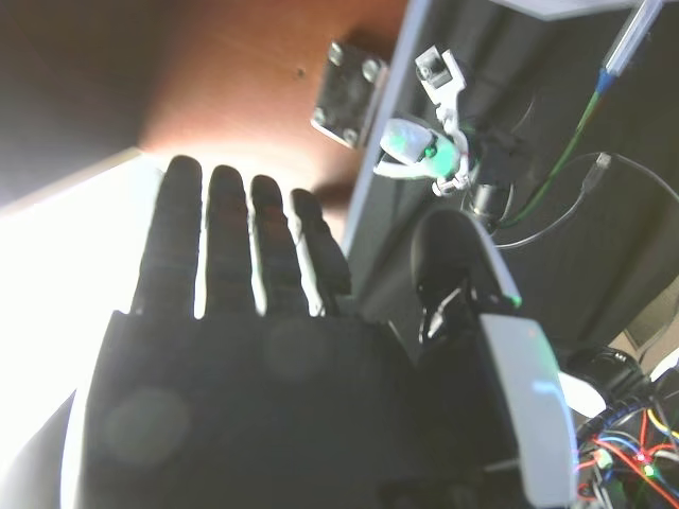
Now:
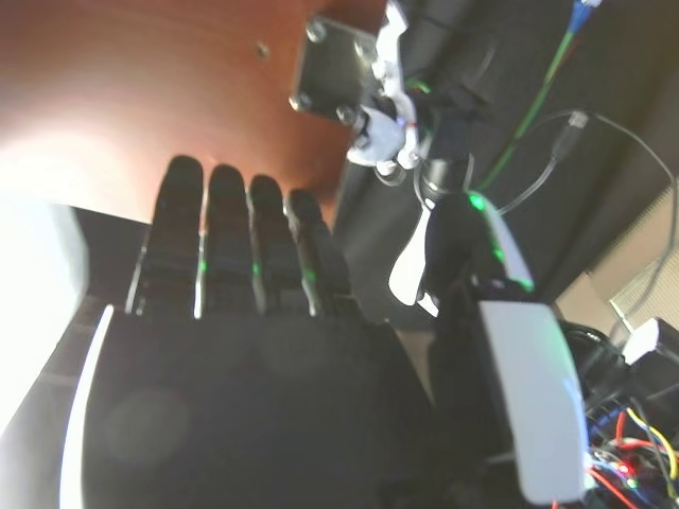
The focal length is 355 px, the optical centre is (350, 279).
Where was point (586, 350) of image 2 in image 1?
[613, 369]
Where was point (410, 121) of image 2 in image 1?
[463, 151]
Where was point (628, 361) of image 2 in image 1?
[652, 380]
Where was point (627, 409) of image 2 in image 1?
[647, 413]
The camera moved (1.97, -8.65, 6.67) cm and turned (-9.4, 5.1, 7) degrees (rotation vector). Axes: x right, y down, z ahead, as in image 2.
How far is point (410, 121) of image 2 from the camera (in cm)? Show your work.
In image 1: (463, 151)
Lens distortion: small
Without the rotation = (463, 151) rotated by (9.4, -5.1, -7) degrees = (416, 72)
Shift in y = 72 - 121 = -49 px
Pixels from centre = 72 - 279 = -207 px
Depth = (focal length * move down - pixels from centre * move ahead) / shift = (355 * (-8.65) - (-207) * 6.67) / (-49) = (-3070.75 - (-1380.69)) / (-49) = -1690.06 / (-49) = 34.5 cm
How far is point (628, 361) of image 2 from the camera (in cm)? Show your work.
In image 1: (652, 380)
Lens distortion: too large to triangulate
Depth: about 39.5 cm
